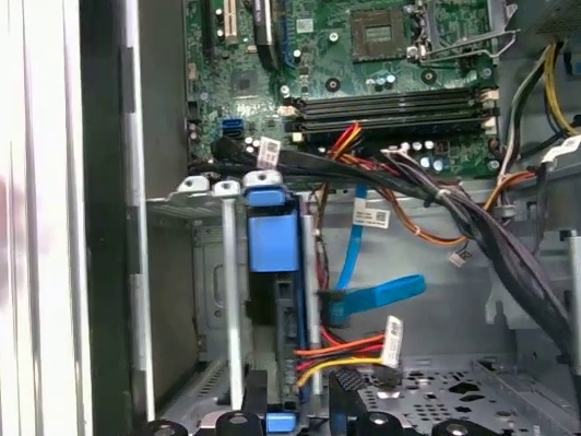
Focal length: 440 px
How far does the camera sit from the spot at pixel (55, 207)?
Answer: 15.0 in.
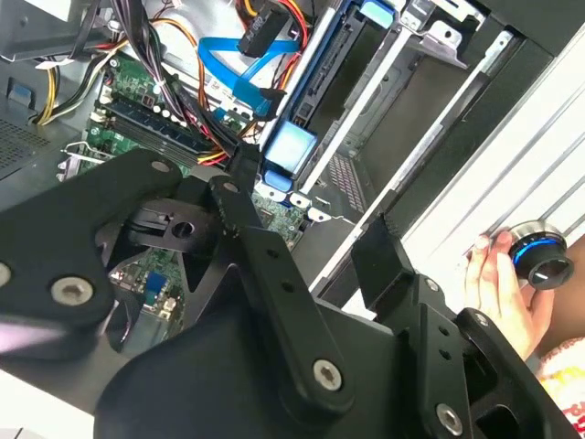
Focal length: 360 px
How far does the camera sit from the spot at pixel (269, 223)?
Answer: 15.8 in.
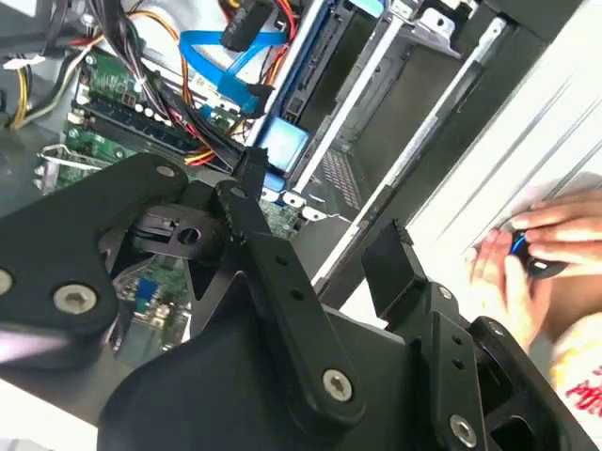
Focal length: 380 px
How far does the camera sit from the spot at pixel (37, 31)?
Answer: 9.2 in.
